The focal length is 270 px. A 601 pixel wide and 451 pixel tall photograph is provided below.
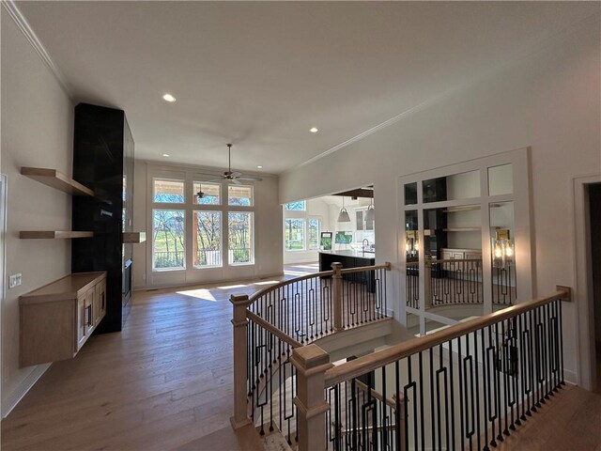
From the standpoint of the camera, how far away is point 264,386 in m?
2.86

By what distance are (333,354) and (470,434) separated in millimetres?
2556

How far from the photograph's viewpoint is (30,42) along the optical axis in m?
2.65

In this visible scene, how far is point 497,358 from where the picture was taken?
2.36 m

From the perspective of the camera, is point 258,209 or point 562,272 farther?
point 258,209

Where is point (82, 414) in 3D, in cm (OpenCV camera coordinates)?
(-191, 166, 234)

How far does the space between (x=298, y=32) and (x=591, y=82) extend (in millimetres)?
2838

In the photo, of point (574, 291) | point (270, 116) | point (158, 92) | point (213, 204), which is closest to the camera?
point (574, 291)

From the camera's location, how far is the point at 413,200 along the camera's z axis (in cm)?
434

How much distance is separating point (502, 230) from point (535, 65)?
1848 millimetres

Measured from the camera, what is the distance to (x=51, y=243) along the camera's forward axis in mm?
3223

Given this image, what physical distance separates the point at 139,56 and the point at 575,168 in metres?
4.68

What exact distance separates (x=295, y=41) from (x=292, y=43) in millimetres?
40

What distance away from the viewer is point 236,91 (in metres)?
3.68

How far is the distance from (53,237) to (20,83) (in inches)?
57.8

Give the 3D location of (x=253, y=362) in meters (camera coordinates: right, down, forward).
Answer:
(-0.45, 1.30, 2.55)

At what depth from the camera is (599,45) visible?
2496mm

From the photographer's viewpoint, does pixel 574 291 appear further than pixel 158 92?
No

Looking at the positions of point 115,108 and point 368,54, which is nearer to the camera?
point 368,54

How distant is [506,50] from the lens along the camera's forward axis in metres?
2.93

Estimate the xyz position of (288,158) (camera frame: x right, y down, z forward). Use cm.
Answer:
(-31, -176, 699)

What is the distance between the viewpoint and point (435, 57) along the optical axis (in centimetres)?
301

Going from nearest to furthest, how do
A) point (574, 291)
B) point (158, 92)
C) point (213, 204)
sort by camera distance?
1. point (574, 291)
2. point (158, 92)
3. point (213, 204)
